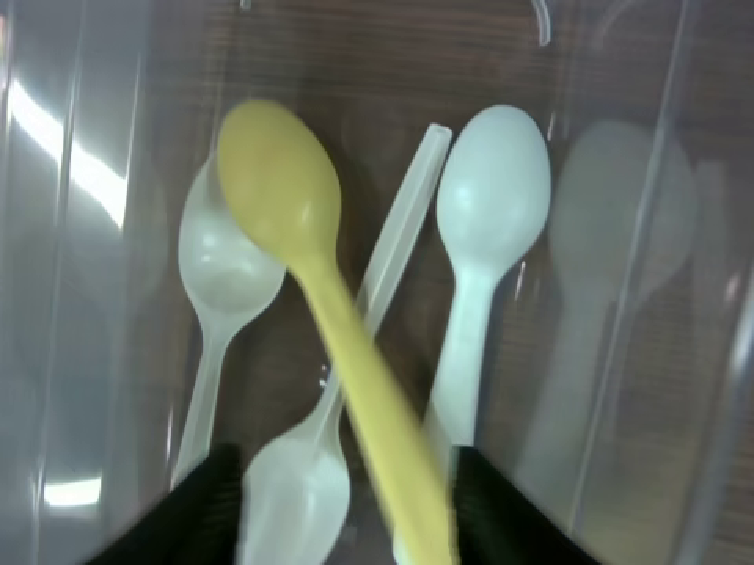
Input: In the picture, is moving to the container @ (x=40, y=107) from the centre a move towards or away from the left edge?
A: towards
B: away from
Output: A
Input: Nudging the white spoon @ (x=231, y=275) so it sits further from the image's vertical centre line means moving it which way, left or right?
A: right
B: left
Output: B
